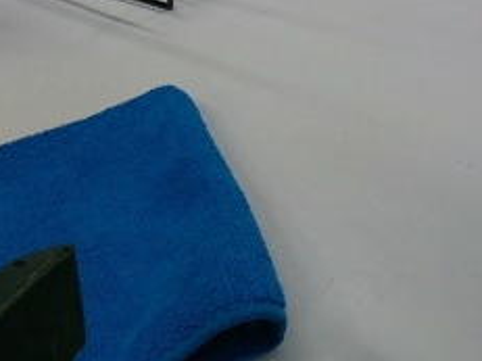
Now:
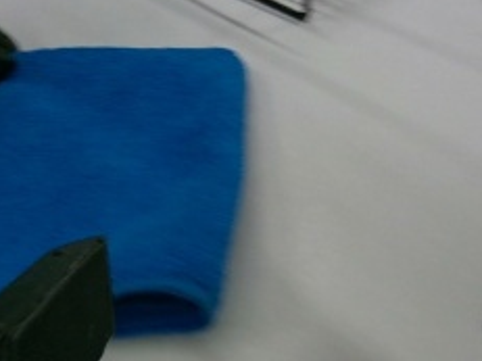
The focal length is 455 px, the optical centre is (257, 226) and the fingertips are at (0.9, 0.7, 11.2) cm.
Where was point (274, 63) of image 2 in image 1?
[163, 51]
